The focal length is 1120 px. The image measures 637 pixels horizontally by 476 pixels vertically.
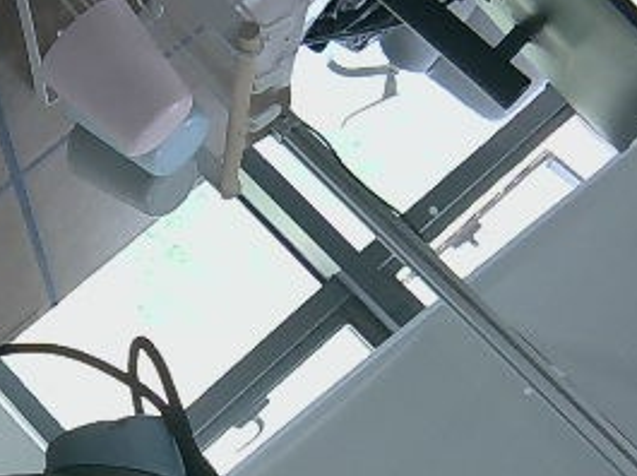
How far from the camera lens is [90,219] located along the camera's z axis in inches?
49.35

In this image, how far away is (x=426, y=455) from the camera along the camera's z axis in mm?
2660

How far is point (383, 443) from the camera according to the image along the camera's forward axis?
104.54 inches

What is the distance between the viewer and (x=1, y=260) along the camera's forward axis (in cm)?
114.1

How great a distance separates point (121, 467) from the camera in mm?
533

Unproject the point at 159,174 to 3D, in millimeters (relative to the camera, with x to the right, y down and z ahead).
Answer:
(-114, -46, 807)

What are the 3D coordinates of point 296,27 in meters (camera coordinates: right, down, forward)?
(-0.027, -0.236, 1.308)

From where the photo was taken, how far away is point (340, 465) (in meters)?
2.623

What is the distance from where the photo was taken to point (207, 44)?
2.477ft

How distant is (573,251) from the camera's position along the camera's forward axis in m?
2.991

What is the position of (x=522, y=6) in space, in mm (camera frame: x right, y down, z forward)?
(207, -237, 1239)

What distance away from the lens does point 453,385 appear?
2728 mm
